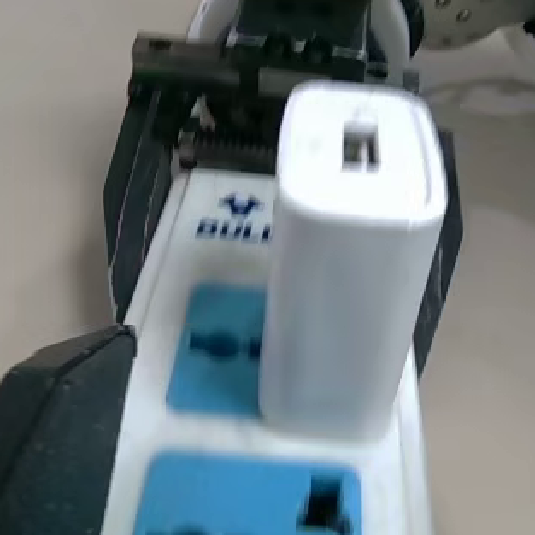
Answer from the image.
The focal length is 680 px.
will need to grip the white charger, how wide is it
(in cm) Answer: 2.3 centimetres
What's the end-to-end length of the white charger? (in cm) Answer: 5.9 centimetres
